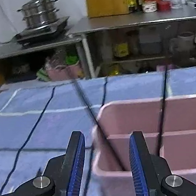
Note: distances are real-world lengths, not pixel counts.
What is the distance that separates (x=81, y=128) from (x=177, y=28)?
1365mm

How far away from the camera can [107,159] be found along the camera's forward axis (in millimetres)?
266

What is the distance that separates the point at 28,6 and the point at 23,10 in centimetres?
5.0

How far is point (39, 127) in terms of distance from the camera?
534 millimetres

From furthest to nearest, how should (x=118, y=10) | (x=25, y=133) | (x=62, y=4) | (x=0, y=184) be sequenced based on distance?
(x=62, y=4), (x=118, y=10), (x=25, y=133), (x=0, y=184)

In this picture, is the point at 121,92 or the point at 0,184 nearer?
the point at 0,184

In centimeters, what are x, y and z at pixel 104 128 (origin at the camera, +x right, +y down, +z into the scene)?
(0.9, 4.0, 29.2)

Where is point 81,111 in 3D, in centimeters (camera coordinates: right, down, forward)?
(-4.1, 3.4, 55.5)

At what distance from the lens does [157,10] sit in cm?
145.5

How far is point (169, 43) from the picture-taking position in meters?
1.572

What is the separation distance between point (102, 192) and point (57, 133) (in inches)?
7.89

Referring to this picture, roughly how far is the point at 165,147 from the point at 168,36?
58.46 inches

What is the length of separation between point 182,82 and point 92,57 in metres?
0.966

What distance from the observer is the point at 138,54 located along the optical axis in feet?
5.382

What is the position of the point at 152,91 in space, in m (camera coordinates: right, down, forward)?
(0.138, -0.016, 0.565)

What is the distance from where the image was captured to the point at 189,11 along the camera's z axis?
1.270 meters

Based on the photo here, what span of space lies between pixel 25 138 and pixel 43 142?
5.7cm

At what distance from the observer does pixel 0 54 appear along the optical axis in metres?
1.446

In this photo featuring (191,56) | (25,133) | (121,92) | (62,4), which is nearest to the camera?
(25,133)

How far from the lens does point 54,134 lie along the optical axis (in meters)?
0.497

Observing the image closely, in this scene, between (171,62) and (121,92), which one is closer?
(121,92)

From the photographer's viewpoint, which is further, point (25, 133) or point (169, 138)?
point (25, 133)

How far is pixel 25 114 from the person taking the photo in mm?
607
